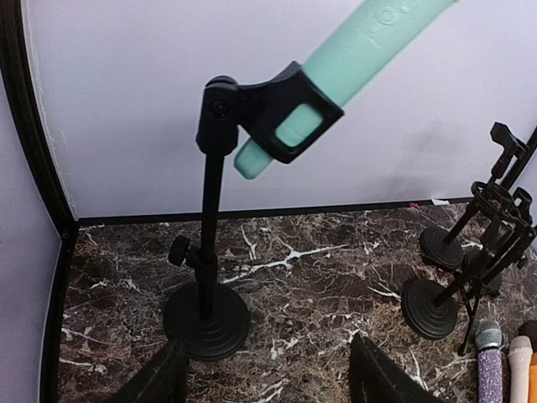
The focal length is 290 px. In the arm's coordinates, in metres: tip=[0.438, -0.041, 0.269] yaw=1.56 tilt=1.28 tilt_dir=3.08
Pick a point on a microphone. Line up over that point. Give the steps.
Microphone: pixel (361, 50)
Going straight down, the gripper lands: below the image
Offset right in the image ≈ 0.032 m
Offset up in the image ≈ 0.106 m
Image right, in the arm's axes = (cos(yaw), sin(yaw)) = (cos(1.56), sin(1.56)) = (0.011, 1.000)
Image up, in the arm's axes = (-sin(yaw), cos(yaw)) = (-1.000, 0.011)
Move = offset right × image right + offset up × image up = 0.032 × (0.011, 1.000) + 0.106 × (-1.000, 0.011) = (-0.106, 0.033) m
New position = tip + move = (0.438, -0.041) + (-0.106, 0.033) = (0.332, -0.008) m
Length of the move = √((-0.106)² + 0.033²) = 0.111 m
Already lined up (within 0.02 m)? 0.111 ≥ 0.02, so no
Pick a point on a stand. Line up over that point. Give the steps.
Stand: pixel (210, 227)
Going straight down, the gripper lands: below the image
Offset right in the image ≈ -0.032 m
Offset up in the image ≈ 0.119 m
Image right, in the arm's axes = (cos(yaw), sin(yaw)) = (cos(1.56), sin(1.56)) = (0.011, 1.000)
Image up, in the arm's axes = (-sin(yaw), cos(yaw)) = (-1.000, 0.011)
Move = offset right × image right + offset up × image up = -0.032 × (0.011, 1.000) + 0.119 × (-1.000, 0.011) = (-0.119, -0.031) m
New position = tip + move = (0.438, -0.041) + (-0.119, -0.031) = (0.319, -0.072) m
Length of the move = √((-0.119)² + (-0.031)²) = 0.123 m
Already lined up (within 0.02 m)? 0.123 ≥ 0.02, so no
